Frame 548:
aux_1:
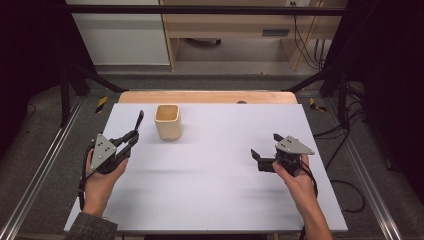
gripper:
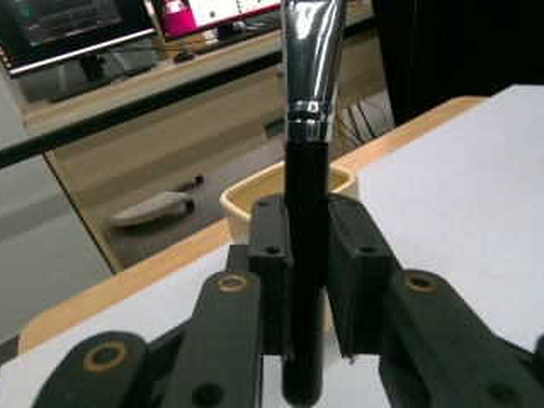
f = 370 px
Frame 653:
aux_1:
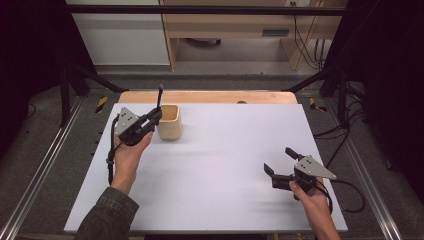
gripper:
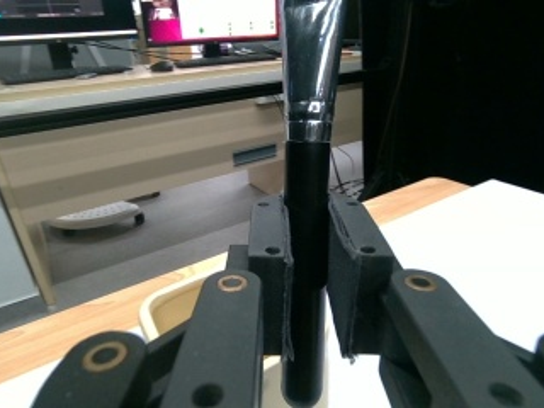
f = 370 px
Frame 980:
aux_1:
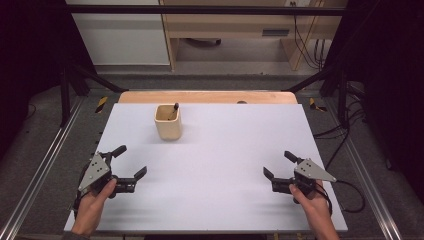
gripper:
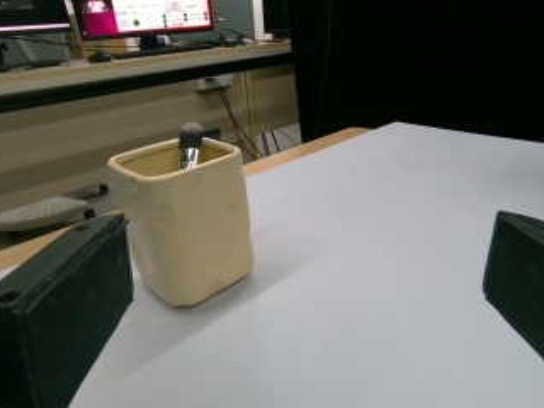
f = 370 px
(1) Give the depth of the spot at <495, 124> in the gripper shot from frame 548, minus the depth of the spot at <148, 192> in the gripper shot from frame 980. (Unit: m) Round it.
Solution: 0.28 m
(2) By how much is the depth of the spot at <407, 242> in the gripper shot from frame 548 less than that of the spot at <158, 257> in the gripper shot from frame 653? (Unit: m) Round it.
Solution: 1.26 m
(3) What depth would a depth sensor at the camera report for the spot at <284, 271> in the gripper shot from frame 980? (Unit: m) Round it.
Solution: 0.32 m
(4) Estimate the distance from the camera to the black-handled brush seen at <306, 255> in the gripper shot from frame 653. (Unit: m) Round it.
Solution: 0.10 m
